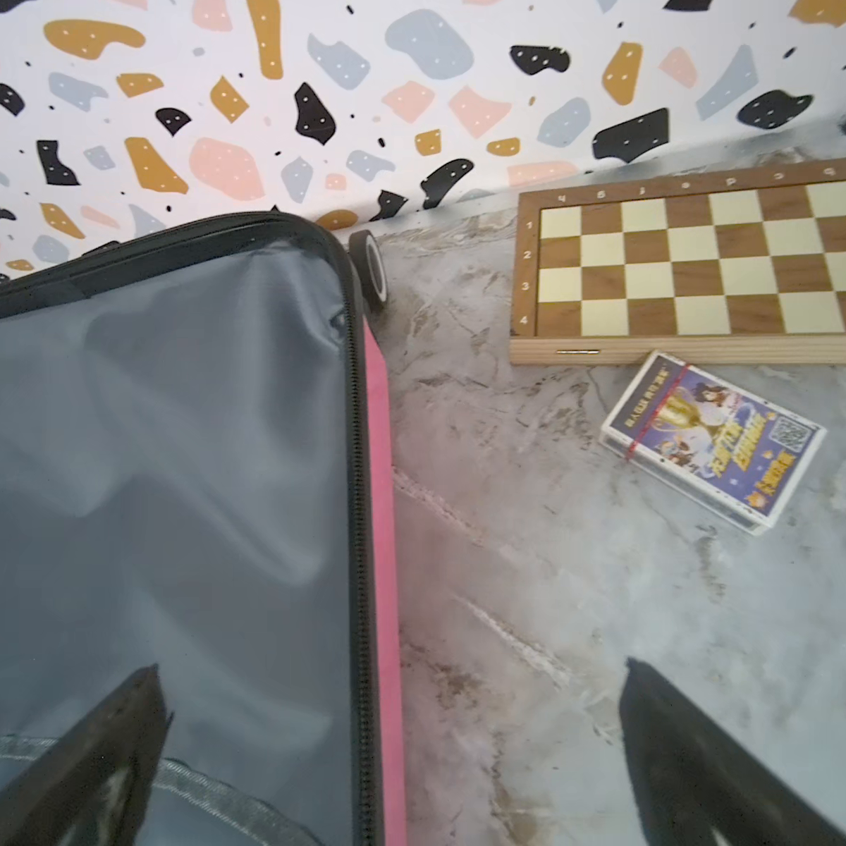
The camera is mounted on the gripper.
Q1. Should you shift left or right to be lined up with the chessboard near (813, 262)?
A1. Right

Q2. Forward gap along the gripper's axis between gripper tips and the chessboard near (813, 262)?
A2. 21.3 centimeters

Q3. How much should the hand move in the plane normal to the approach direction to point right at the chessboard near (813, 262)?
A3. Right 23.3 centimeters and up 4.3 centimeters

